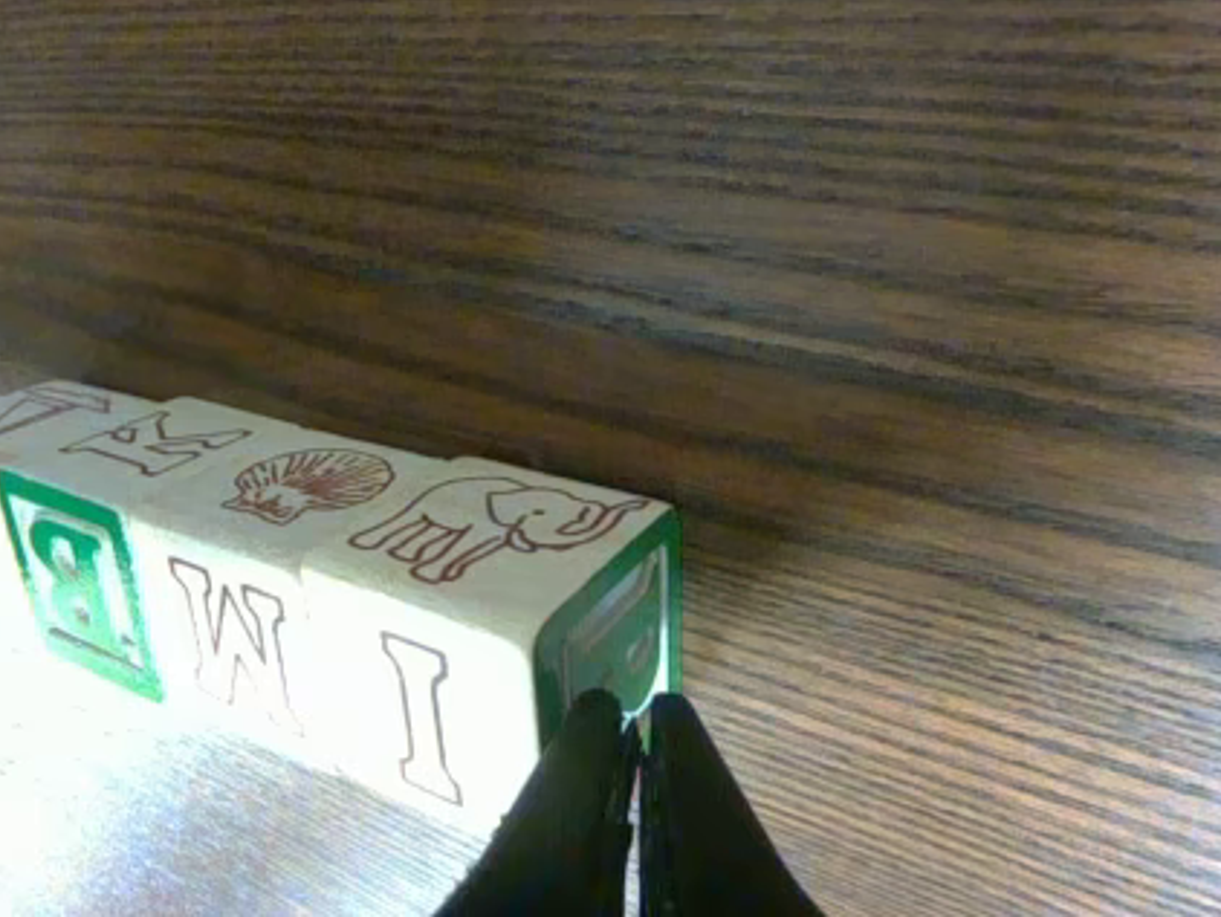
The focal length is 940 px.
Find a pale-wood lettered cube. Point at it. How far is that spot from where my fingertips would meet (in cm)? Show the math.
Where the fingertips would meet: at (626, 738), depth ~ 9.5 cm
Pale-wood lettered cube: at (499, 588), depth ~ 9.3 cm
Forward = object depth - fingertip depth = 9.3 - 9.5 = -0.2 cm
Right of the fingertips ~ -1.3 cm
Down from the fingertips ~ -1.6 cm
Total distance = sqrt(forward**2 + right**2 + down**2) = sqrt((-0.2)**2 + (-1.3)**2 + (-1.6)**2) = 2.1 cm
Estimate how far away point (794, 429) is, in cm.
9.9
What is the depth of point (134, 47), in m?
0.132
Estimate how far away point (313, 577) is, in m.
0.099
